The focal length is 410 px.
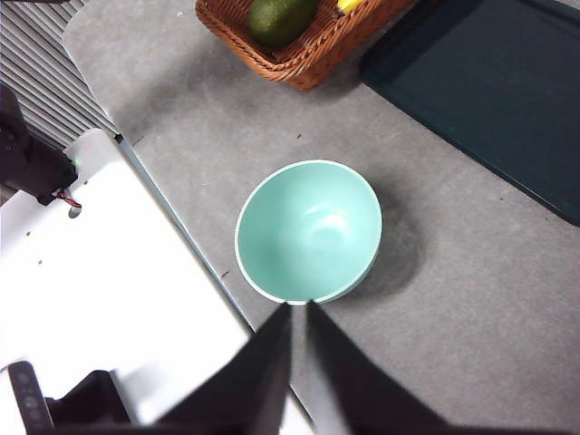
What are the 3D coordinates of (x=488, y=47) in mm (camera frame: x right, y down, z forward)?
(180, -158, 385)

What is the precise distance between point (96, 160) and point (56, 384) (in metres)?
0.260

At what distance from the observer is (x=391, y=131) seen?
389mm

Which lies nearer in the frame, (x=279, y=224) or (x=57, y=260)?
(x=279, y=224)

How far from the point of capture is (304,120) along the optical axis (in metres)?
0.430

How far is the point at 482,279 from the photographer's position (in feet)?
1.030

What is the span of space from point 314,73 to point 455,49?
13.7 cm

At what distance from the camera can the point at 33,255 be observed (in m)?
0.488

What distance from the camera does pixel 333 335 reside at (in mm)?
97

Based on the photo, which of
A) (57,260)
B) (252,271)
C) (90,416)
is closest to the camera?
(252,271)

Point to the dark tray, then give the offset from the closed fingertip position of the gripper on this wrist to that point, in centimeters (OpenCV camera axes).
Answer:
(508, 99), offset (18.4, -13.2, 23.6)

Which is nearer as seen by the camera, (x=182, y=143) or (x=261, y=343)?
(x=261, y=343)

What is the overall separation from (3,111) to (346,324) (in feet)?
1.263

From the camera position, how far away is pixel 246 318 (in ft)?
1.212

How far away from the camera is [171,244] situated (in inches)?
16.73

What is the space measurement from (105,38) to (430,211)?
1.795 ft

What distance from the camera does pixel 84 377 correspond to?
1.307 feet

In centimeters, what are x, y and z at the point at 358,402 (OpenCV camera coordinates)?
(1.1, 3.3, 7.1)
